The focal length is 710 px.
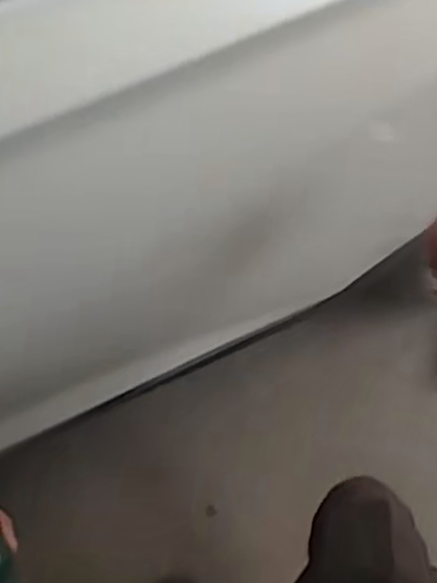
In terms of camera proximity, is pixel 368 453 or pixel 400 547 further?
pixel 368 453

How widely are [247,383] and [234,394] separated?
3.4 cm

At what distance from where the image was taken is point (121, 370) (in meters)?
1.011

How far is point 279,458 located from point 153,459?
0.249m

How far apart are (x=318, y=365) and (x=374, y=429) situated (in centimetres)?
17.4

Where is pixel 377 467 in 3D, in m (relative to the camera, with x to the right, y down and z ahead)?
(0.325, 0.357, 1.455)

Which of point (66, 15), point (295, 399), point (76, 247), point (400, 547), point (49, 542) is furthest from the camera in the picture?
point (295, 399)

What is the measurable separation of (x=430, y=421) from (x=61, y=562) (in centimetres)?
74.7

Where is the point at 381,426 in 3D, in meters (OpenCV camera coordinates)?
(0.336, 0.275, 1.459)

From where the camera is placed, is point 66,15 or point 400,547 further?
point 400,547

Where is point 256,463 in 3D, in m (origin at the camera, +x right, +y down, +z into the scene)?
(0.079, 0.342, 1.451)

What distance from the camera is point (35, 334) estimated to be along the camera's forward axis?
943mm

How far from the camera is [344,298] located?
1433 millimetres

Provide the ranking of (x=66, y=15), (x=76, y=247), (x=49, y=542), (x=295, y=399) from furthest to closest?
1. (x=295, y=399)
2. (x=49, y=542)
3. (x=76, y=247)
4. (x=66, y=15)

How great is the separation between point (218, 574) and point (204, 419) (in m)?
0.290

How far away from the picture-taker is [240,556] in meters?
1.418

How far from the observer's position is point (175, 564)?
4.592 feet

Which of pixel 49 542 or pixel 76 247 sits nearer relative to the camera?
pixel 76 247

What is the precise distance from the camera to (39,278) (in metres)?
0.904

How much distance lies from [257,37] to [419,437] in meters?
1.107

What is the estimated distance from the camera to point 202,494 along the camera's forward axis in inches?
56.33

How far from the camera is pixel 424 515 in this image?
56.08 inches

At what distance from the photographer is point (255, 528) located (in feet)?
4.696
